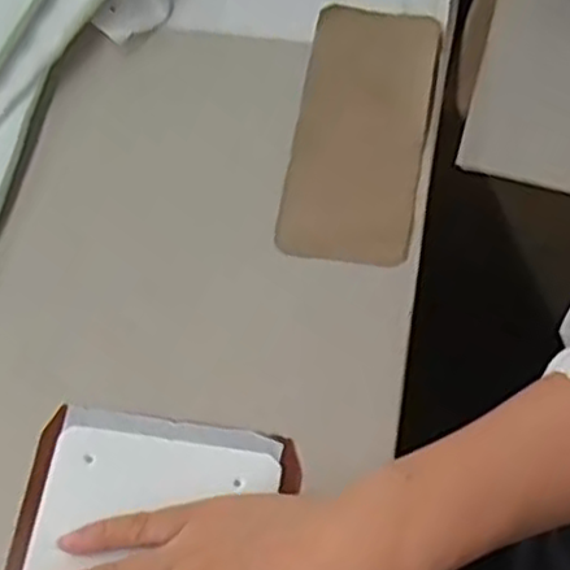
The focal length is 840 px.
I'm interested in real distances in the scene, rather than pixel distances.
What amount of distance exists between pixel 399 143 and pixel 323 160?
0.042m

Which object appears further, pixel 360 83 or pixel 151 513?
pixel 360 83

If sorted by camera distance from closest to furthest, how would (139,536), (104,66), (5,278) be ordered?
(139,536) < (5,278) < (104,66)

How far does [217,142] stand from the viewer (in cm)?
49.0

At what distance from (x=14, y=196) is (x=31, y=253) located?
0.034 metres

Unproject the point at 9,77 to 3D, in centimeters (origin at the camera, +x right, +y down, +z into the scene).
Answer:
(-15.4, -11.5, 48.1)

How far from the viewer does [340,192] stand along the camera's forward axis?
1.504ft

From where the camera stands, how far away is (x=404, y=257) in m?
0.445

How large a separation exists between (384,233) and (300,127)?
83 millimetres

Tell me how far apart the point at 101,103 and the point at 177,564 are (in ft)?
0.883

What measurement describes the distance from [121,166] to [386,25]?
0.573ft

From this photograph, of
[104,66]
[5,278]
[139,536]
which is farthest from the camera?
[104,66]

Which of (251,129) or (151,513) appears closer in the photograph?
(151,513)

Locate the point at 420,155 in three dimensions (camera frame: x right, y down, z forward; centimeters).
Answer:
(7.3, -6.9, 47.2)

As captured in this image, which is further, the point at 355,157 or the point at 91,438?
the point at 355,157

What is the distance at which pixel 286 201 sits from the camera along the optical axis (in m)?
0.460

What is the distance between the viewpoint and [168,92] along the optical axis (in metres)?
0.498

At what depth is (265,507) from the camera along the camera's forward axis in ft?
1.208

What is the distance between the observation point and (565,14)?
53.4 centimetres

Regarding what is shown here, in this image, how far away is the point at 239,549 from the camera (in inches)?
13.88

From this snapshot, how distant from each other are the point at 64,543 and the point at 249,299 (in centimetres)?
16.4

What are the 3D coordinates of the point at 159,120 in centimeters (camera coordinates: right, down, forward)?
(-7.2, -9.3, 49.3)

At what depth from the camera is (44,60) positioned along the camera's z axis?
48.9 centimetres
